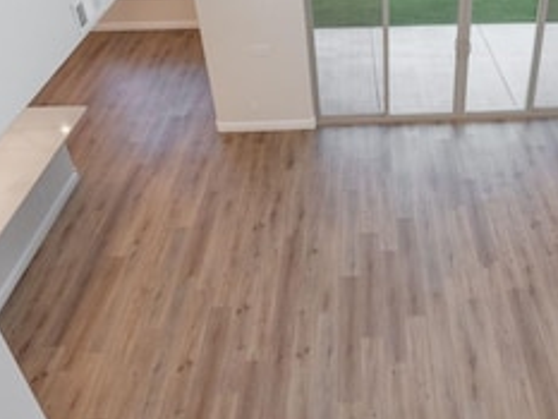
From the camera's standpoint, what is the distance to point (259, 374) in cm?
440

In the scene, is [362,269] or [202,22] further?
[202,22]

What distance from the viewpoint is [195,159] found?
264 inches

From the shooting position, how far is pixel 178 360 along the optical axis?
4608 mm

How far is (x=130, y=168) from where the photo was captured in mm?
6706

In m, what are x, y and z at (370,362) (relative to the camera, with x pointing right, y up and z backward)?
(0.64, -1.03, -4.34)

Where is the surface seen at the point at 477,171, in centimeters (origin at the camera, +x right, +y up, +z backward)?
(190, 36, -596)

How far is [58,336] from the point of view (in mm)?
4944

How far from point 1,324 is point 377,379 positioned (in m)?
2.74

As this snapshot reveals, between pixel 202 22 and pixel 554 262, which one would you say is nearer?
pixel 554 262

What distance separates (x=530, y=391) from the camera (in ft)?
13.0

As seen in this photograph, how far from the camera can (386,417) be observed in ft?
13.1

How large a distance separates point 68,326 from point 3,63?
2.73m

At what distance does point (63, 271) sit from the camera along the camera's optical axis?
553cm

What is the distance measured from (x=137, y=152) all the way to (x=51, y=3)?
152 inches

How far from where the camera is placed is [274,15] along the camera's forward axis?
619 cm

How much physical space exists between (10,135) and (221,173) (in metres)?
1.77

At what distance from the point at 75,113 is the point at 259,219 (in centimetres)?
196

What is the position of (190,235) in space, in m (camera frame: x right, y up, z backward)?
(-0.68, -0.23, -5.71)

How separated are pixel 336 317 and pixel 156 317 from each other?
51.3 inches
